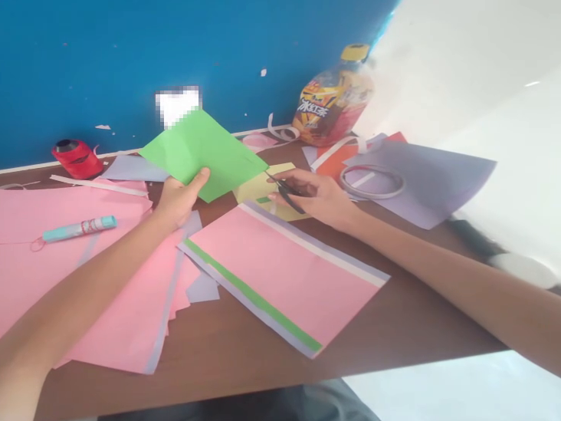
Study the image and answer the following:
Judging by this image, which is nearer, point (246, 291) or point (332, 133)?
point (246, 291)

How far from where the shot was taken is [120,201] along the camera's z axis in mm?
351

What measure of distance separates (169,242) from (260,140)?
32.8 cm

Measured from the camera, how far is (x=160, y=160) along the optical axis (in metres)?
0.297

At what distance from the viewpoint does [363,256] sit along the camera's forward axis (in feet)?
1.231

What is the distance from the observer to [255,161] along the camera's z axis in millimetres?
345

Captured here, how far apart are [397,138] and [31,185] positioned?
0.670 metres

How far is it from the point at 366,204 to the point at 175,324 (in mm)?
351

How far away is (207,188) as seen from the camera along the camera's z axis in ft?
1.188

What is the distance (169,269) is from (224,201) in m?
0.162

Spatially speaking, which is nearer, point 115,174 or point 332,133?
point 115,174

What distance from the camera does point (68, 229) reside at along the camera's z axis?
282 mm

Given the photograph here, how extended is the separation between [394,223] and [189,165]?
31.7cm

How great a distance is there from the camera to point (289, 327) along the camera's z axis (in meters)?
0.302

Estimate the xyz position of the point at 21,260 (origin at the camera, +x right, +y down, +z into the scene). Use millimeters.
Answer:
(-369, 109, 261)

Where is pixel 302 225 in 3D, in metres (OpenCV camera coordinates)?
(0.028, 0.028, 0.401)

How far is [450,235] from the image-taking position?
43.0cm

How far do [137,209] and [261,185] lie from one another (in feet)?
0.715

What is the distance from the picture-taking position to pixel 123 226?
0.328 metres

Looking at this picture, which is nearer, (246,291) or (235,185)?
(246,291)

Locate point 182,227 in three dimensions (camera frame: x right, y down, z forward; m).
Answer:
(-0.142, 0.038, 0.348)
